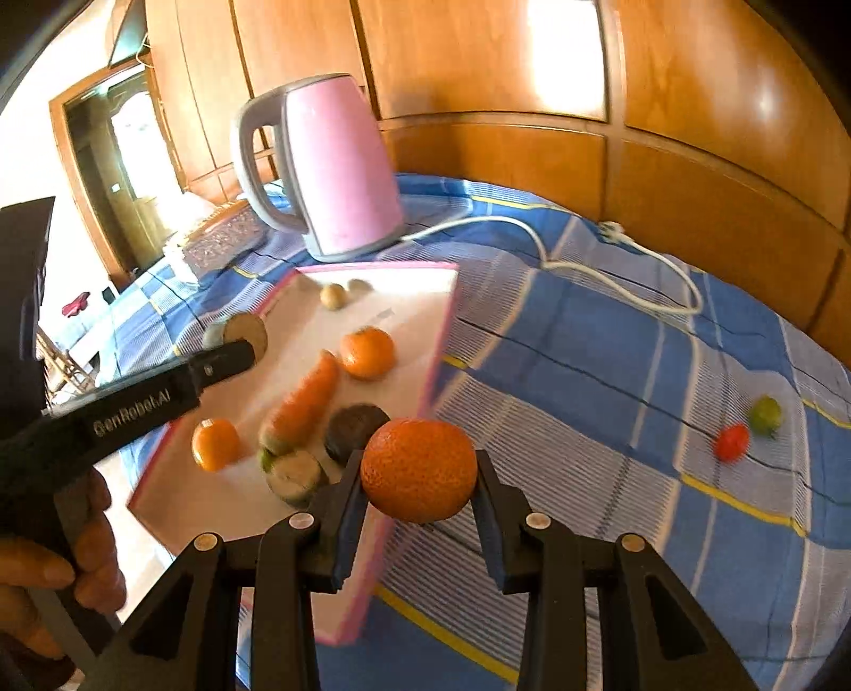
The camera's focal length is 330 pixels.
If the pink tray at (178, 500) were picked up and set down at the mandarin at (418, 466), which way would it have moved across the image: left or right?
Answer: right
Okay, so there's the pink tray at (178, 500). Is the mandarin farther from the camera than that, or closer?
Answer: closer
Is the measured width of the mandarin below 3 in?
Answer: yes
